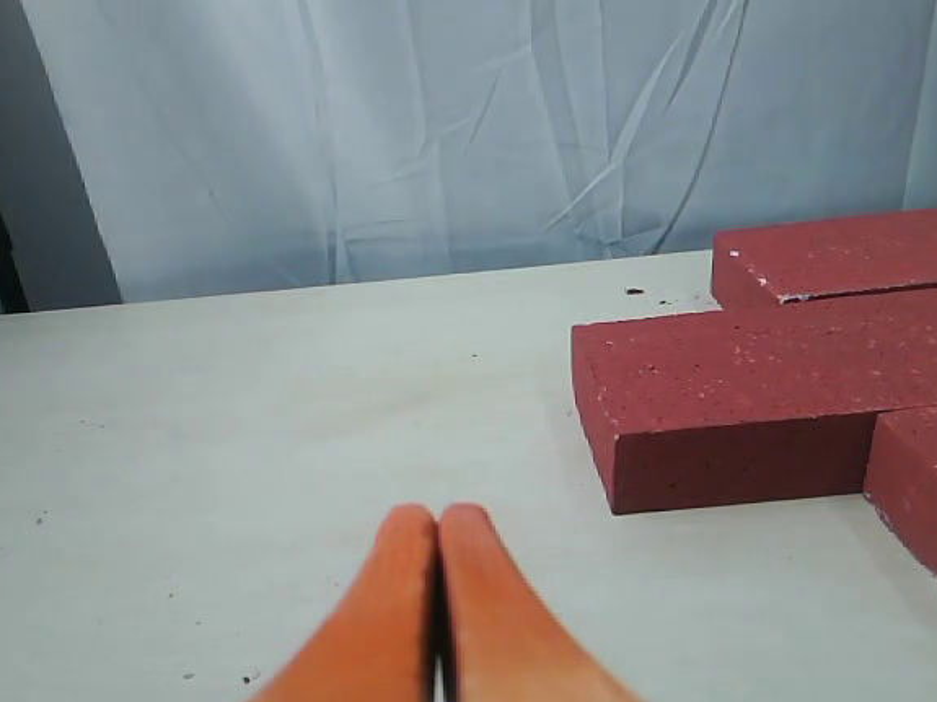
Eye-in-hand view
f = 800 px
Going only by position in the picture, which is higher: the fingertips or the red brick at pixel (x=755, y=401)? the red brick at pixel (x=755, y=401)
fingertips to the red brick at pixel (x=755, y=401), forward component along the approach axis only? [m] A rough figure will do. 0.26
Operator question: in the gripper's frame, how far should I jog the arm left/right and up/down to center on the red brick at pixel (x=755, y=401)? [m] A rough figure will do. right by 0.16 / down by 0.09
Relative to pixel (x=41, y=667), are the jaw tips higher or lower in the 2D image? higher
